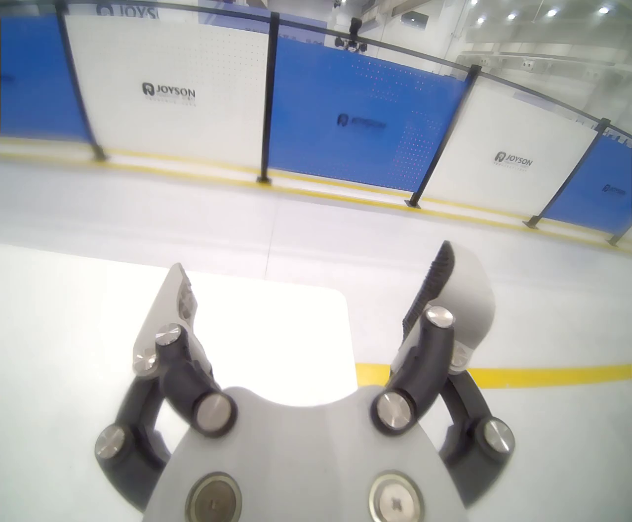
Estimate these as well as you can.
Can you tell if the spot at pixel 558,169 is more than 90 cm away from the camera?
yes
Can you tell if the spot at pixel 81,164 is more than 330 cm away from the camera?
no
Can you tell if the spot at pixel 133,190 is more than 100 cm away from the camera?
yes
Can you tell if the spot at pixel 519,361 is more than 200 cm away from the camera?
no
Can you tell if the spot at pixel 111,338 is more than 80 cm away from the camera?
no
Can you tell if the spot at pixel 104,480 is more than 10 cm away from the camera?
yes
